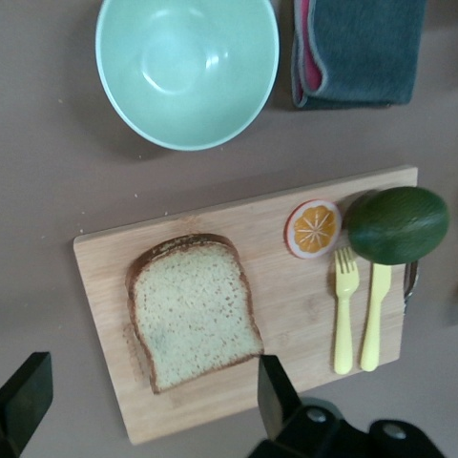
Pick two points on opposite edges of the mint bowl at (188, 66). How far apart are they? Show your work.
True size ≈ 11.7 cm
Edges: (99, 75), (276, 75)
Size in pixels = 276 − 99 = 177 px
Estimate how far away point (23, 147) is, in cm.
28.0
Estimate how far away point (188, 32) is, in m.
0.265
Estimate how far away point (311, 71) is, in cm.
28.3
